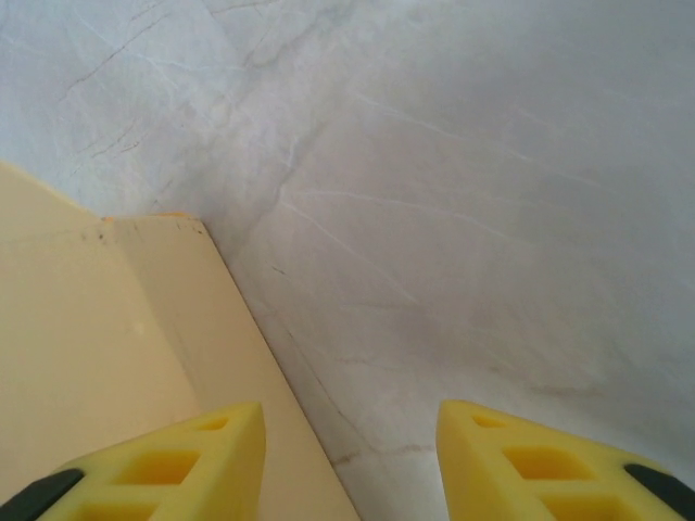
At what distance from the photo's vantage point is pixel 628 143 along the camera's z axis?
0.293ft

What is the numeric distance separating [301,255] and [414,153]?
0.148 ft

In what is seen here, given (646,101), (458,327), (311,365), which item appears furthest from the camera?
(311,365)

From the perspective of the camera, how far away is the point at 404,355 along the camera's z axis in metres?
0.118

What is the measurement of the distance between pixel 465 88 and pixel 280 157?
57 millimetres

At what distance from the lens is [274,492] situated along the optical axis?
10.3 centimetres

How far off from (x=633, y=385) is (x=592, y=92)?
0.065 metres

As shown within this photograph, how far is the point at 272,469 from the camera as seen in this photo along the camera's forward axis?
0.107 metres

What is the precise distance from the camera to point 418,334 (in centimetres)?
11.5

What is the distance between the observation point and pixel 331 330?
12.8cm

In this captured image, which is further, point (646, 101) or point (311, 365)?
point (311, 365)

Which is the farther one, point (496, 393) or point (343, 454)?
point (343, 454)

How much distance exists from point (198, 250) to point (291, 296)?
1.30 inches

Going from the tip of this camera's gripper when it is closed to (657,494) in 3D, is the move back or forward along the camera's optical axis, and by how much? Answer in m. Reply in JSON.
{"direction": "back", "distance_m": 0.037}

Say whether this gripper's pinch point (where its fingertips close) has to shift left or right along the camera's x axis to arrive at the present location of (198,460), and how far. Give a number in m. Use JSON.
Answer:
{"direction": "left", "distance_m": 0.024}

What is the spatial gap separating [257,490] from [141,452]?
0.096 ft

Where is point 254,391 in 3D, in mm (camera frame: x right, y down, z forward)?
(-24, 36, 118)

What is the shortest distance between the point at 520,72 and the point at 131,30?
0.139 m

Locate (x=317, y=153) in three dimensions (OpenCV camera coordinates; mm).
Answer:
(-7, -32, 125)

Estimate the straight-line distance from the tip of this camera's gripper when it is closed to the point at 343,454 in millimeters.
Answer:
44

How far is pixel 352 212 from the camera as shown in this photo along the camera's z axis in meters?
0.121

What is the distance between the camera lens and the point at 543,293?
100mm

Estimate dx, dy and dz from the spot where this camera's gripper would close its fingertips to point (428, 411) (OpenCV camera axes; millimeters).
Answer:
(22, 6, 23)

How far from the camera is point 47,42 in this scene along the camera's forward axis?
0.182 metres

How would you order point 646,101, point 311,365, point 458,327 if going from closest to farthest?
point 646,101 < point 458,327 < point 311,365

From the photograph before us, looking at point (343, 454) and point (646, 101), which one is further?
point (343, 454)

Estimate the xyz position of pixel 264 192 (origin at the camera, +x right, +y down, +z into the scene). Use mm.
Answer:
(-25, -22, 135)
